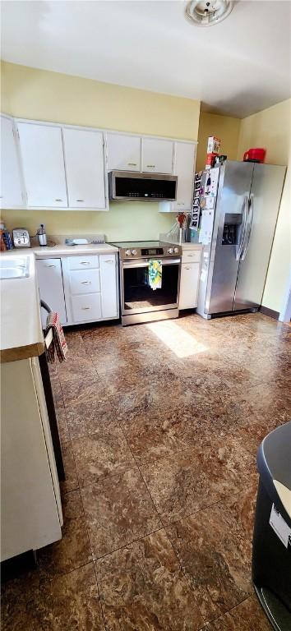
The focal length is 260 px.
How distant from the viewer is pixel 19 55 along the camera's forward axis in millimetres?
2309

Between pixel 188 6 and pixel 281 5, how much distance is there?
1.95 feet

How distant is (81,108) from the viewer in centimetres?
273

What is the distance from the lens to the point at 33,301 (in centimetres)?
110

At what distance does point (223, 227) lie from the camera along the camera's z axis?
9.98 ft

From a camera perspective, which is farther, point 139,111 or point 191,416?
point 139,111

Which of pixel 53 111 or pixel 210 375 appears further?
pixel 53 111

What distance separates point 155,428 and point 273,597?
0.92m

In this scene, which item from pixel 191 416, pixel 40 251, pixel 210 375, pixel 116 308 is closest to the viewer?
pixel 191 416

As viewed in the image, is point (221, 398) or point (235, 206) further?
point (235, 206)

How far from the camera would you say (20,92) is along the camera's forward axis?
8.20ft

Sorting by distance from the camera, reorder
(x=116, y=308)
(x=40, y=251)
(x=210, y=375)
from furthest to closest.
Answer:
(x=116, y=308) → (x=40, y=251) → (x=210, y=375)

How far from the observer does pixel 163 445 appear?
1542 millimetres

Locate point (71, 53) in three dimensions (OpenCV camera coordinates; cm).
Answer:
(-64, -224, 225)

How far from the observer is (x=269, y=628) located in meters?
0.86

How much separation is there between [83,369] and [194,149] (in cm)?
293

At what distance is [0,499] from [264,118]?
4.49 metres

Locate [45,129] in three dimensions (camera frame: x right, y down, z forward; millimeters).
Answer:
(-982, -1831, 2590)

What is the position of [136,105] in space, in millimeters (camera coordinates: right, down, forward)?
(-96, -2337, 2930)

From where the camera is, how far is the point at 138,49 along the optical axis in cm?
214

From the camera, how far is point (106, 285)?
2.99 meters

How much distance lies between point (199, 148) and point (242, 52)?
4.75ft

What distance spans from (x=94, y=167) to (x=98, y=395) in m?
2.39
